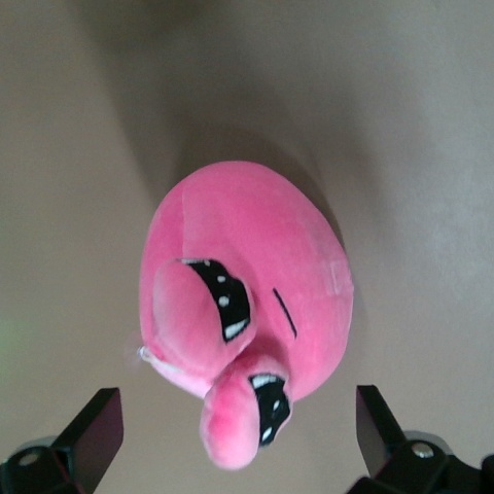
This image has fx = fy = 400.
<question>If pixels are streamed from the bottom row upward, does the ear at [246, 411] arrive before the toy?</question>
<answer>yes</answer>
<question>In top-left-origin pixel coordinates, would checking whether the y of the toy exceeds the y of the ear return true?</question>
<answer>no</answer>
